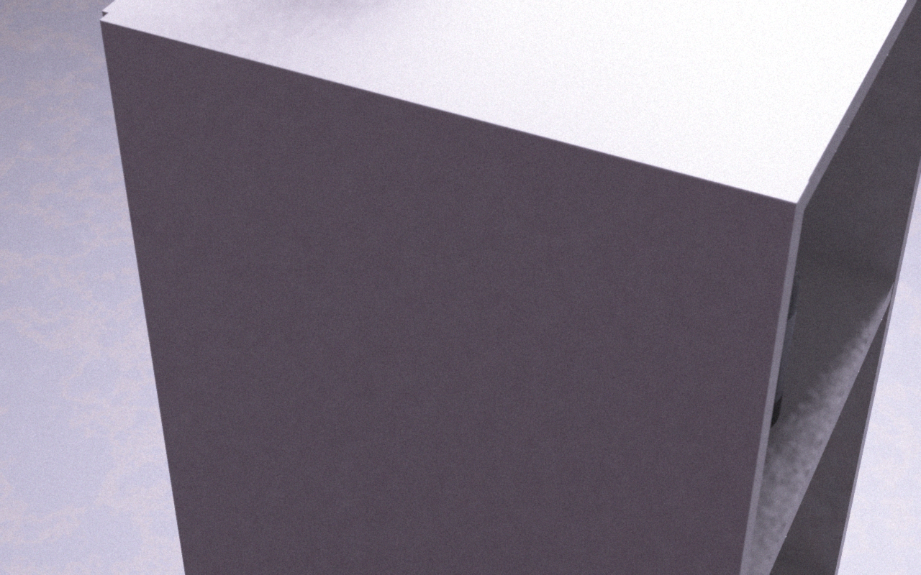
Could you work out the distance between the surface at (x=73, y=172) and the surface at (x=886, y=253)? 104.2 cm
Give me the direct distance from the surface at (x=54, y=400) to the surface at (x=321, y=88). 91.5 cm
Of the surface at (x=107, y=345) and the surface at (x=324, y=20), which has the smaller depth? the surface at (x=324, y=20)
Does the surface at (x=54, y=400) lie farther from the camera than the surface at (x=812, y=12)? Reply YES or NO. YES
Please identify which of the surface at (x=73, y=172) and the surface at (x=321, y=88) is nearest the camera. the surface at (x=321, y=88)
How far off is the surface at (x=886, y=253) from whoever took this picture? 82.9 cm
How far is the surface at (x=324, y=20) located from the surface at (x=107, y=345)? 92.7 cm
